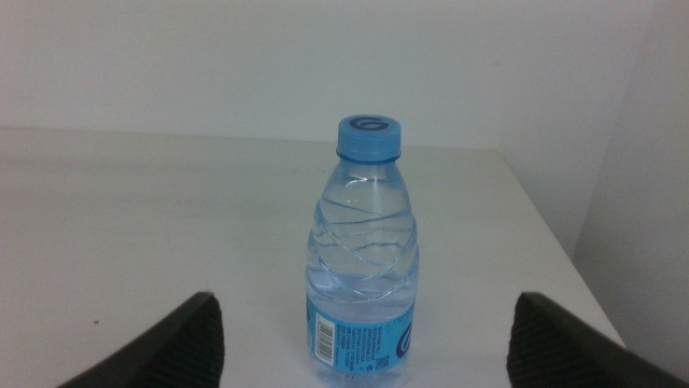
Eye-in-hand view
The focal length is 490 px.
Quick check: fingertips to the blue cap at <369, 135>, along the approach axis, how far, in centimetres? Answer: Looks like 12.4 centimetres.
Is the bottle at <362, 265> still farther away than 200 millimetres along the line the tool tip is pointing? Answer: Nope.
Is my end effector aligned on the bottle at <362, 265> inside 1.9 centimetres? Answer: Nope.
